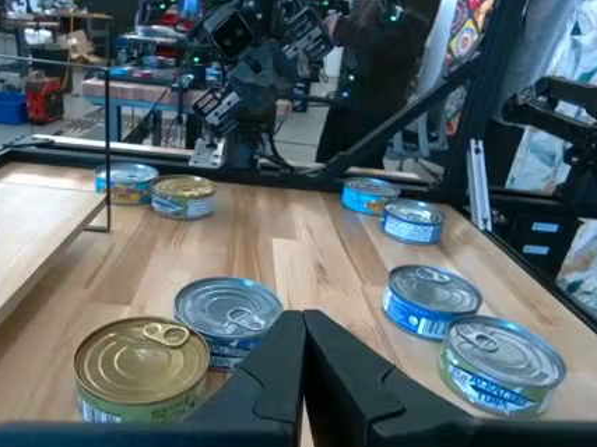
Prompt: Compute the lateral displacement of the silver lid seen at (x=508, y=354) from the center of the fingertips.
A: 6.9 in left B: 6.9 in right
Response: B

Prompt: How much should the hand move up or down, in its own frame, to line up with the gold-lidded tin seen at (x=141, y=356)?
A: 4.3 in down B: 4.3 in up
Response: A

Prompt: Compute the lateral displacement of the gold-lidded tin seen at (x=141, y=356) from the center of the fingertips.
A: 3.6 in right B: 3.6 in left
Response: B

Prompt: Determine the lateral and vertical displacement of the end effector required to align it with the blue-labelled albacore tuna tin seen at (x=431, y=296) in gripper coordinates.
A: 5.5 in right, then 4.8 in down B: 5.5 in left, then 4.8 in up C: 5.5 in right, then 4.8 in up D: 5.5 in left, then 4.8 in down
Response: A

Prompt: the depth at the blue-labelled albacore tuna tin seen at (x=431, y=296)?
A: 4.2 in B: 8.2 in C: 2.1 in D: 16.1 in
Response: D

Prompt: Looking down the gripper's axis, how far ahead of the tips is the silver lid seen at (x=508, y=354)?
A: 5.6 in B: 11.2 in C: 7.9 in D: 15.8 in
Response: C

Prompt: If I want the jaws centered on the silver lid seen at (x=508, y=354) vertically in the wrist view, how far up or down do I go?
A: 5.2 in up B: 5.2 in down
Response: B

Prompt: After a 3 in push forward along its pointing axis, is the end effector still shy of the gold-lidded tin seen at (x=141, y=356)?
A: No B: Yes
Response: B

